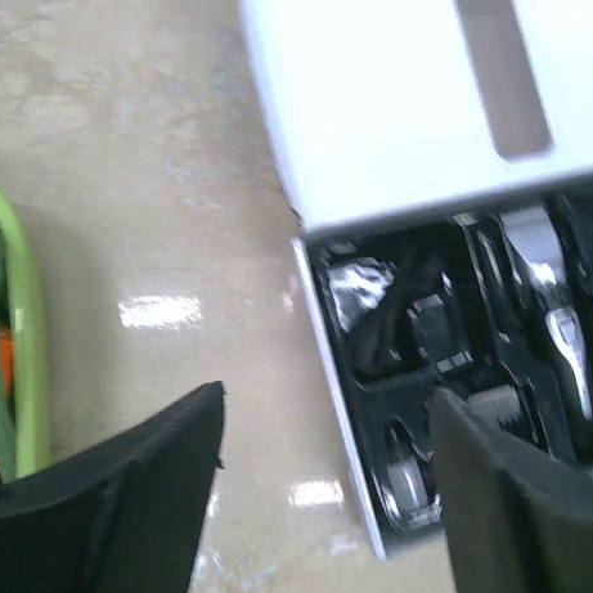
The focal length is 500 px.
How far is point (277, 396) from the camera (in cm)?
36.3
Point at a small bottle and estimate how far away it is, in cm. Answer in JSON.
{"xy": [409, 492], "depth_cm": 31.9}
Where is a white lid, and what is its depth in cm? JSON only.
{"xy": [377, 121], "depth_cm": 32.6}
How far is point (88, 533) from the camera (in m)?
0.07
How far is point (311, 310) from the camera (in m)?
0.31
